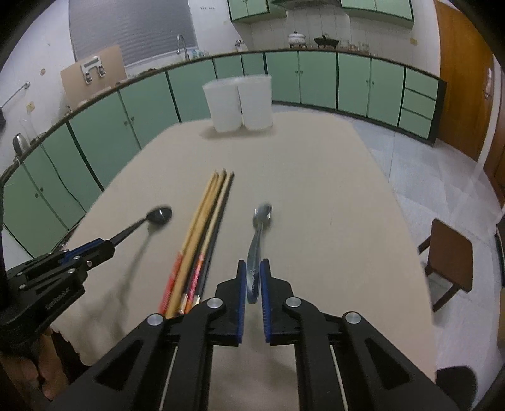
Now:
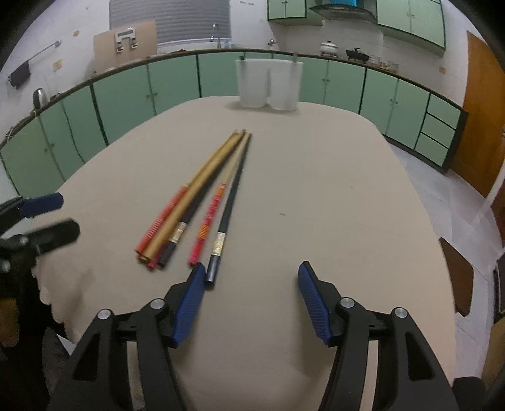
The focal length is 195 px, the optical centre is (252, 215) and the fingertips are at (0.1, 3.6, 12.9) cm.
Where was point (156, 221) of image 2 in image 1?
[165, 292]
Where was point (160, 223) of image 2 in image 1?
[169, 295]
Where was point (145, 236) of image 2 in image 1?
[160, 308]
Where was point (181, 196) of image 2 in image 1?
[180, 264]
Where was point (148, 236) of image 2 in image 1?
[163, 306]
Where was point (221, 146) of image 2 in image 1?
[204, 197]
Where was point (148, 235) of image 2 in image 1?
[162, 305]
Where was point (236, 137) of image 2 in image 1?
[218, 181]
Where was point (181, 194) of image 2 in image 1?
[179, 263]
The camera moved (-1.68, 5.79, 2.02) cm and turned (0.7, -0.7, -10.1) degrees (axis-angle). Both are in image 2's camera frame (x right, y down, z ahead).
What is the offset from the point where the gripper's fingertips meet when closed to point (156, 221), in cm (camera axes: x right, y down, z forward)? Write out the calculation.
Match in image 1: (165, 292)
Lens distortion: too large to triangulate
Depth by eye ~ 14.8 cm
Right of the camera ~ -8.0 cm
Down from the camera ~ 0.5 cm
From the fingertips = (right, down, depth) - fingertips = (-8.0, 0.5, 14.8) - (0.1, 3.6, 12.9) = (-8.1, -3.1, 1.9) cm
Would the fingertips close on that exact spot? no
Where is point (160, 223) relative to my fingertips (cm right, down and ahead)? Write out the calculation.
Match in image 1: (169, 295)
Lens distortion: too large to triangulate
Depth by eye ~ 14.8 cm
Right of the camera ~ -7.6 cm
Down from the camera ~ 0.7 cm
From the fingertips = (right, down, depth) - fingertips = (-7.6, 0.7, 14.8) - (0.1, 3.6, 12.9) = (-7.7, -2.9, 1.9) cm
Would the fingertips close on that exact spot? no
